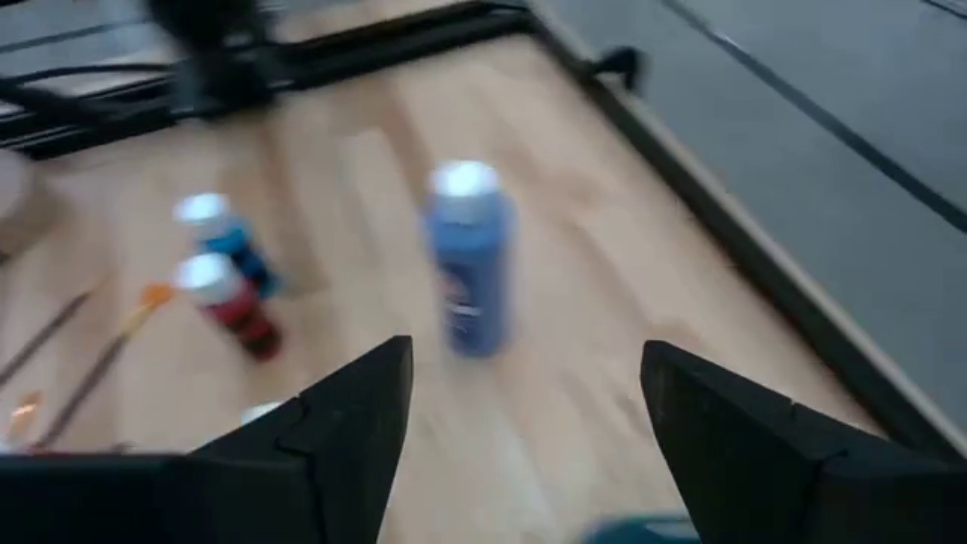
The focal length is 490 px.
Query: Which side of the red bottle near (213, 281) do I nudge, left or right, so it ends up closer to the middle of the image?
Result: left
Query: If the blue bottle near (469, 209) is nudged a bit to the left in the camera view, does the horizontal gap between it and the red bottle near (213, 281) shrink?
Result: yes
